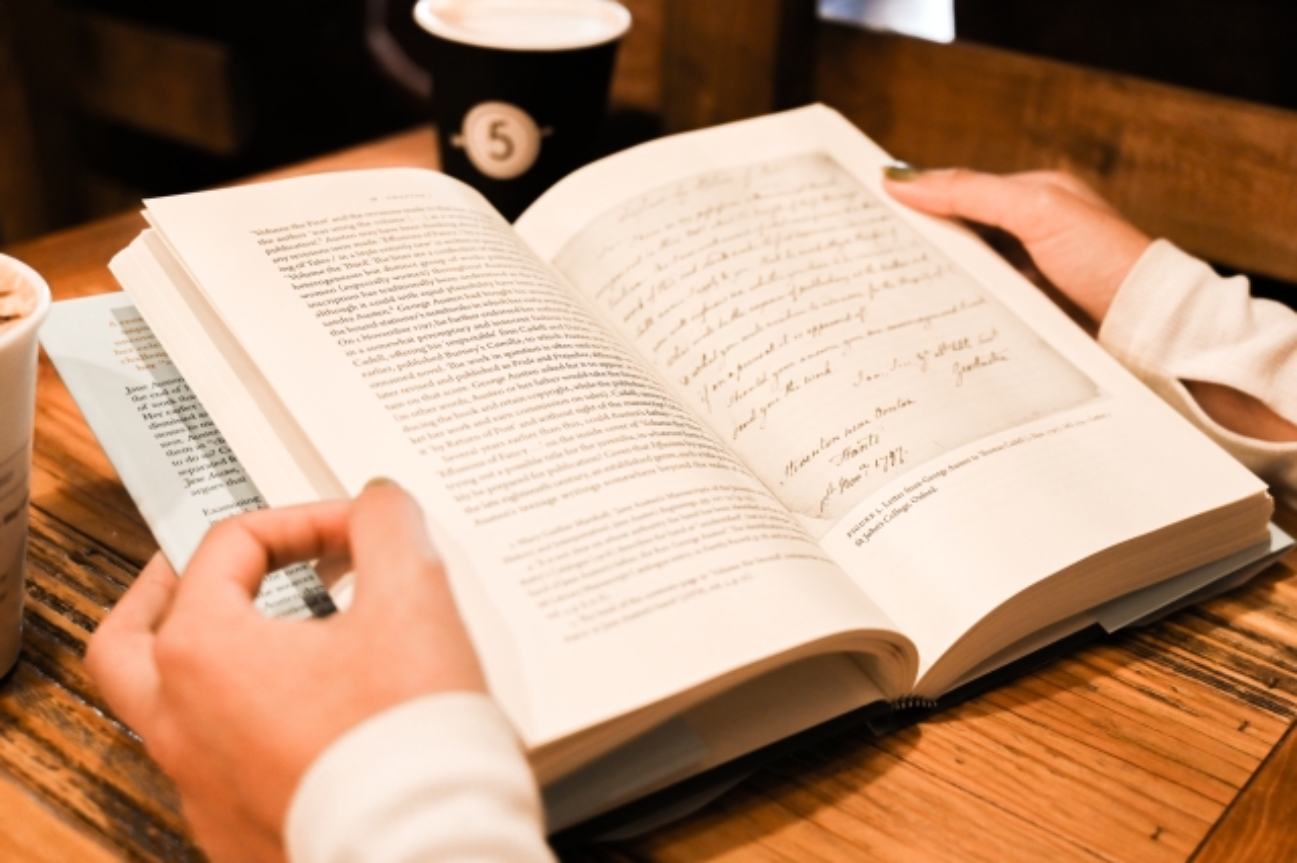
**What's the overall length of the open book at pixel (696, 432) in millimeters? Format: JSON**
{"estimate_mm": 300}

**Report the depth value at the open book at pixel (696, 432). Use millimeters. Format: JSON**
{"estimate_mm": 436}

